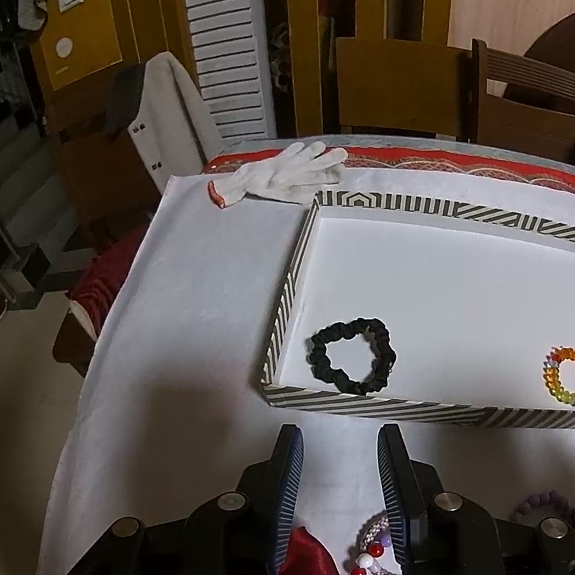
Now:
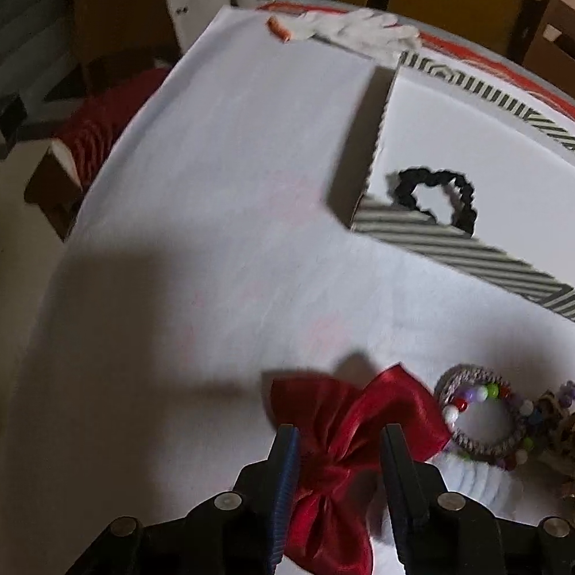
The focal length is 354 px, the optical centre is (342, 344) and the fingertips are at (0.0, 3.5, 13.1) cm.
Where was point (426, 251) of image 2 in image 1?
[341, 412]
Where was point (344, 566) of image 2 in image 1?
out of view
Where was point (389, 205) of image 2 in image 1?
[285, 388]
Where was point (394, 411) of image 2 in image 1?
[298, 567]
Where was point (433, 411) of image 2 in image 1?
[331, 565]
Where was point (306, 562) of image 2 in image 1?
out of view
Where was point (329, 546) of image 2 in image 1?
out of view
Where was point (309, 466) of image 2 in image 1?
out of view
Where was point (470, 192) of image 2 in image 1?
[385, 335]
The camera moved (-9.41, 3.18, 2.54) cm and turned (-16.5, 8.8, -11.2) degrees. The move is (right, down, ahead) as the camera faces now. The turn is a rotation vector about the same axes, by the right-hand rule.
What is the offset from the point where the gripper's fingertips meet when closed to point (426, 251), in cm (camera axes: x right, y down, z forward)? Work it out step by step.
Match in image 1: (341, 412)
Lens distortion: small
Without the rotation = (341, 412) rotated by (16.5, -8.8, 11.2) degrees = (283, 303)
Shift in x = 283 - 426 = -143 px
Pixels from centre = 283 - 342 = -59 px
Depth = (focal length * move right - pixels from centre * move ahead) / shift = (354 * (-9.41) - (-59) * 2.54) / (-143) = (-3331.14 - (-149.86)) / (-143) = -3181.28 / (-143) = 22.2 cm
Right of the camera ~ 5.5 cm
Down from the camera ~ -6.1 cm
Offset = (right, down, depth) - fingertips = (5.5, -6.1, 22.2) - (0.0, 3.5, 13.1) = (5.5, -9.6, 9.1) cm
Between the fingers? no
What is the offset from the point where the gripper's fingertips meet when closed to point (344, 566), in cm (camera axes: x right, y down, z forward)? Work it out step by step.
Match in image 1: out of view, so can't triangulate
Depth by eye ~ 13.6 cm
Right of the camera ~ 0.1 cm
Down from the camera ~ 10.0 cm
Offset = (right, down, depth) - fingertips = (0.1, 10.0, 13.6) - (0.0, 3.5, 13.1) = (0.1, 6.5, 0.5) cm
Between the fingers? no
